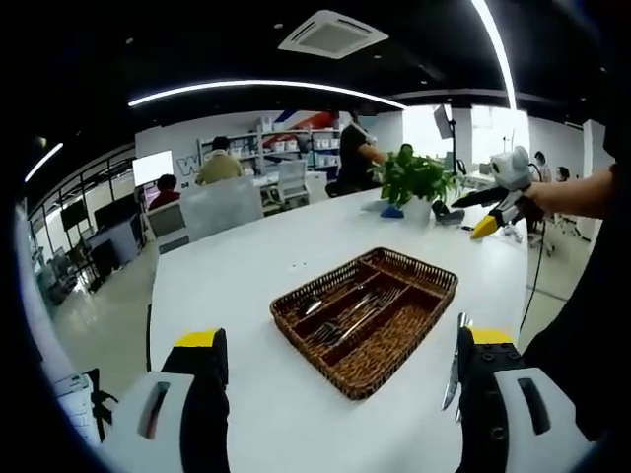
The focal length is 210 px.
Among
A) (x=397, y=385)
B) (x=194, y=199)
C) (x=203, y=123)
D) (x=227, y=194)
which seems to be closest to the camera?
(x=397, y=385)

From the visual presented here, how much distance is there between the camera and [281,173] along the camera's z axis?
103.73 inches

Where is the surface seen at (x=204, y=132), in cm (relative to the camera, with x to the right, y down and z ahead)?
(-319.5, -269.2, 380.7)

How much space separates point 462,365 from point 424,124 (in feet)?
19.640

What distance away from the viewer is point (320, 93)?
172.91 inches

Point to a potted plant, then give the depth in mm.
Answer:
(414,177), 769 mm

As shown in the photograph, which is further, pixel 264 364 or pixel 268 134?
pixel 268 134

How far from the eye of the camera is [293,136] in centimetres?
484.2

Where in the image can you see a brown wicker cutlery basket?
(293, 322)

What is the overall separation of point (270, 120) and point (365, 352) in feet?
18.097

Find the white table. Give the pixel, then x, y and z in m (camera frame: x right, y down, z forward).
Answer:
[246, 276], at (-0.267, 0.101, 0.584)

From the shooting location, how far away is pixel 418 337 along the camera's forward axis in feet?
1.010

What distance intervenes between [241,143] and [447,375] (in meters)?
5.534

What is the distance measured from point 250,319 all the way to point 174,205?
1.653 meters

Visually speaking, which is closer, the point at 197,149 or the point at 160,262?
the point at 160,262

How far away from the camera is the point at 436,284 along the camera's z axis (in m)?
0.468

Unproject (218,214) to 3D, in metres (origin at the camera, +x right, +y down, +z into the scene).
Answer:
(-0.647, -0.158, 1.014)

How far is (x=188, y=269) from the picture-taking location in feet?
2.082

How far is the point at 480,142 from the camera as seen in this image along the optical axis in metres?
3.662

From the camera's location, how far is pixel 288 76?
3205 mm
